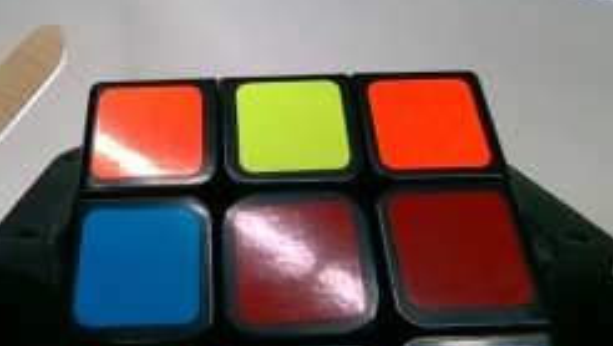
<question>The cube at pixel column 297, row 265 — depth?</question>
<answer>7.3 centimetres.</answer>
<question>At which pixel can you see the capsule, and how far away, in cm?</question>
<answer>This photo doesn't show any capsule.</answer>
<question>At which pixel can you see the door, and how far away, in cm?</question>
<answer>I don't see the door anywhere in the frame.</answer>
